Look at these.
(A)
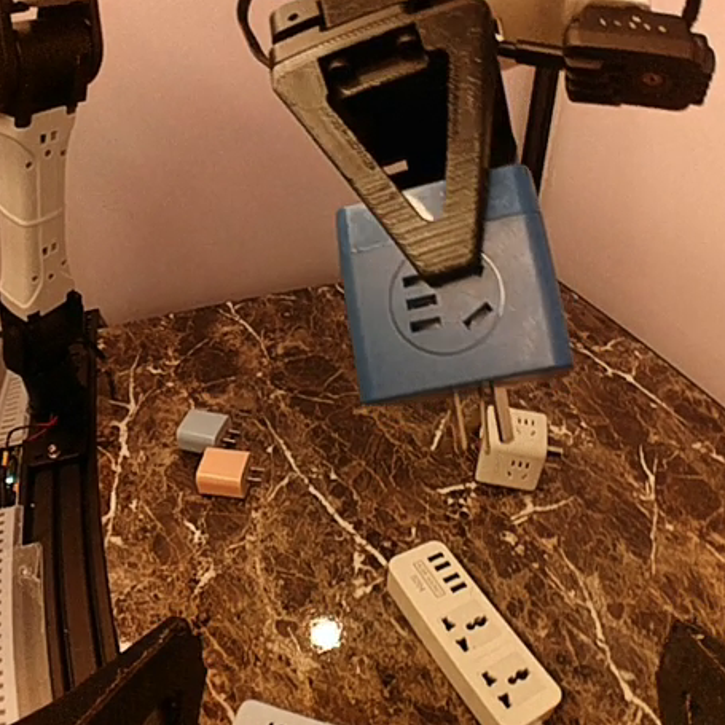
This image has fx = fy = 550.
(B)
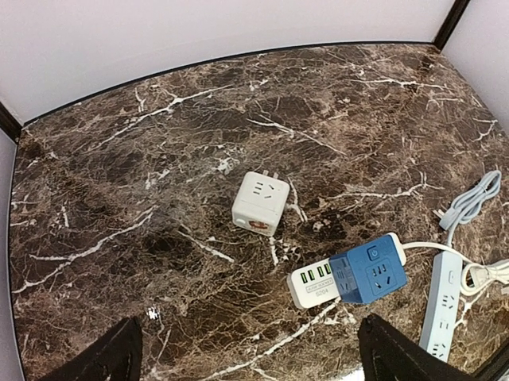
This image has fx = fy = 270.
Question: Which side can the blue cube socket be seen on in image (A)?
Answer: Right.

